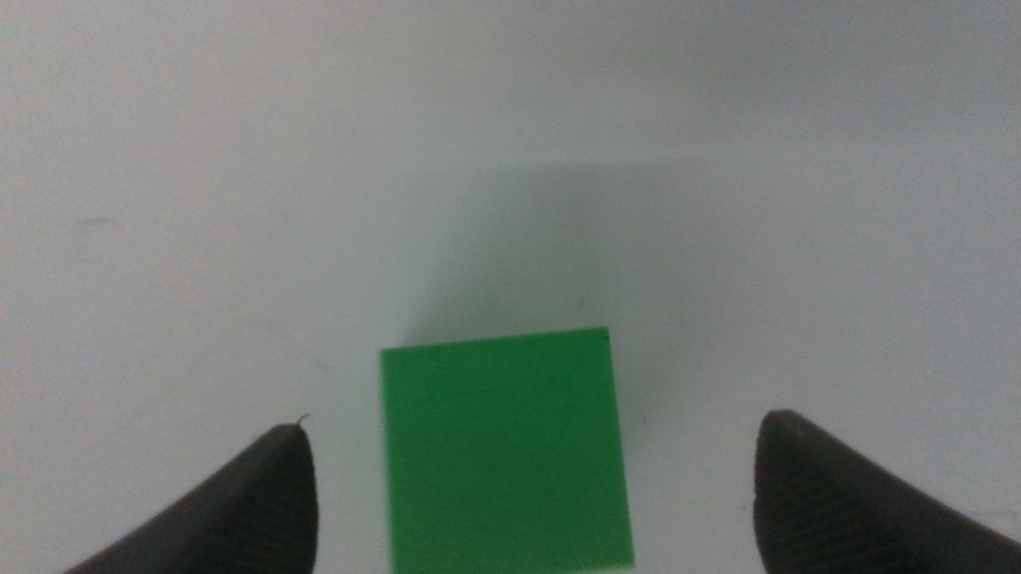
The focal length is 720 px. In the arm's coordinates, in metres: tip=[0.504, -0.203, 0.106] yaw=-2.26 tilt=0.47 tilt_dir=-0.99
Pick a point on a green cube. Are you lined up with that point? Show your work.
Green cube: pixel (504, 459)
Spot straight below the gripper: (511, 451)
Gap right in the picture ≈ -0.001 m
Gap up in the picture ≈ -0.002 m
Picture right, in the arm's axes = (cos(yaw), sin(yaw)) = (cos(-2.26), sin(-2.26)) = (-0.636, -0.772)
Picture up, in the arm's axes = (-sin(yaw), cos(yaw)) = (0.772, -0.636)
Move = gap right × picture right + gap up × picture up = -0.001 × (-0.636, -0.772) + (-0.002) × (0.772, -0.636) = (-0.001, 0.002) m
Goal = tip + move = (0.504, -0.203) + (-0.001, 0.002) = (0.503, -0.201) m
Distance to move = √((-0.001)² + 0.002²) = 0.002 m
Lined up (within 0.02 m)? 0.002 < 0.02, so yes
